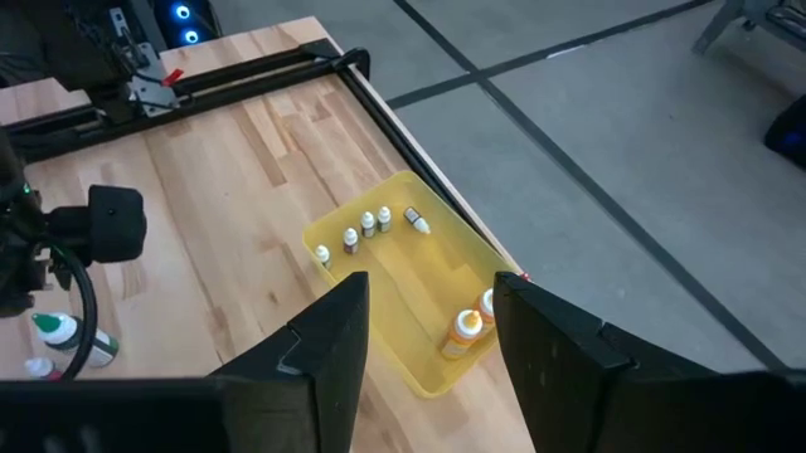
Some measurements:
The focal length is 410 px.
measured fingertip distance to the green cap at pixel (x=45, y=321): 443 mm
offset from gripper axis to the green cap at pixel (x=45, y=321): left by 343 mm; down by 165 mm
